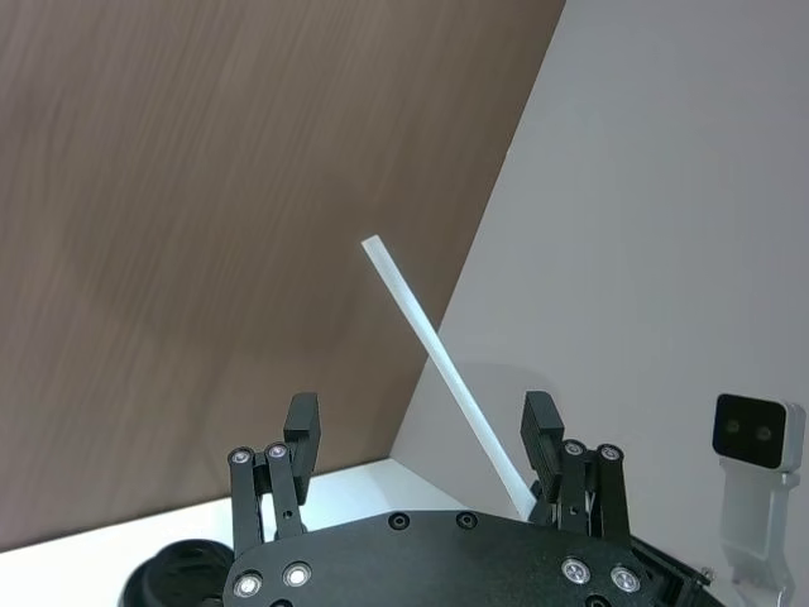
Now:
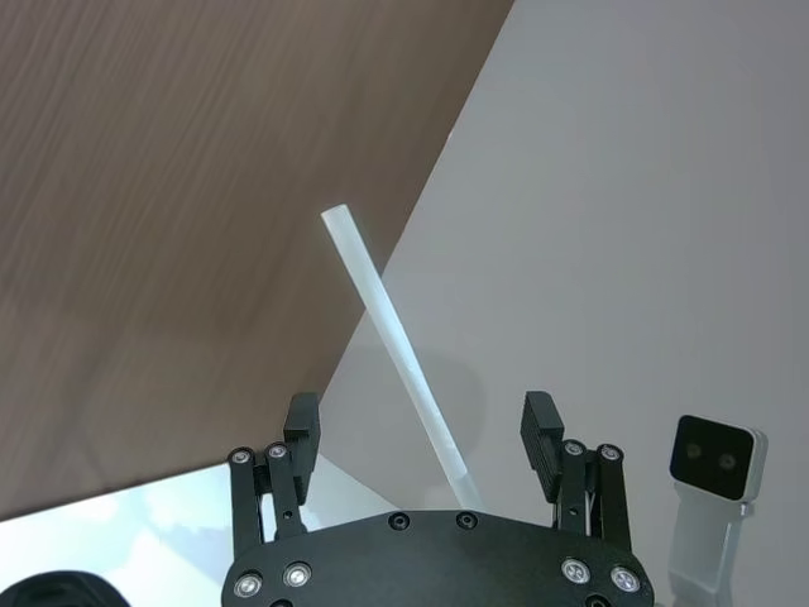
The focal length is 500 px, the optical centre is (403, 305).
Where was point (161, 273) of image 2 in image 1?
[257, 306]
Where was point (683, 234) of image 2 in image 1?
[745, 228]
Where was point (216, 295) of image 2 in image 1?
[303, 322]
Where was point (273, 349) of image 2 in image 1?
[356, 370]
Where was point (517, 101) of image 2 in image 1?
[565, 121]
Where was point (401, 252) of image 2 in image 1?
[468, 273]
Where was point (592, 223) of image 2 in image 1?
[650, 227]
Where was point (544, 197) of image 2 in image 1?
[599, 208]
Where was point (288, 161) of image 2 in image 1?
[356, 202]
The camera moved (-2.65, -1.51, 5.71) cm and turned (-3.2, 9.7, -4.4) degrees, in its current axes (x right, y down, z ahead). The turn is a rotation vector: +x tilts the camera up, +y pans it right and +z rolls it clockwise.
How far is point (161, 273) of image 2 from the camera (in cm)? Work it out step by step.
Same point in image 1: (257, 306)
Lens distortion: small
Corrected for the turn = (257, 306) rotated by (3.2, -9.7, 4.4) degrees = (161, 262)
Shift in y = 262 − 273 = -11 px
Pixels from centre = 262 − 305 = -43 px
Depth = (focal length × move down − pixels from centre × move ahead) ÷ shift = (500 × (-1.51) − (-43) × 5.71) ÷ (-11) = (-755 − (-245.53)) ÷ (-11) = -509.47 ÷ (-11) = 46.3 cm
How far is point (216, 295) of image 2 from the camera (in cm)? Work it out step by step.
Same point in image 1: (303, 322)
Lens distortion: small
Corrected for the turn = (303, 322) rotated by (3.2, -9.7, 4.4) degrees = (211, 283)
Shift in y = 283 − 295 = -12 px
Pixels from centre = 283 − 305 = -22 px
Depth = (focal length × move down − pixels from centre × move ahead) ÷ shift = (500 × (-1.51) − (-22) × 5.71) ÷ (-12) = (-755 − (-125.62)) ÷ (-12) = -629.38 ÷ (-12) = 52.4 cm
